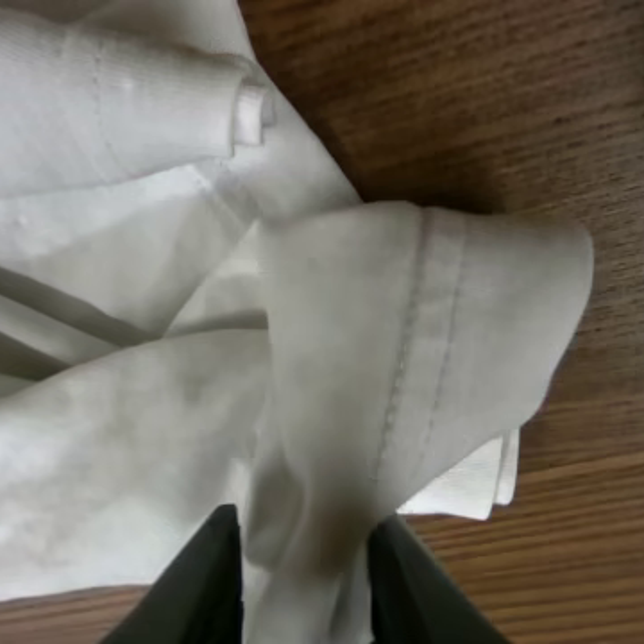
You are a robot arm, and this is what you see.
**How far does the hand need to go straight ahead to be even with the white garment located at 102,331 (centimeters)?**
4.9 centimeters

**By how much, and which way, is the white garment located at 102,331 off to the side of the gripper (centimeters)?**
left by 4.9 centimeters

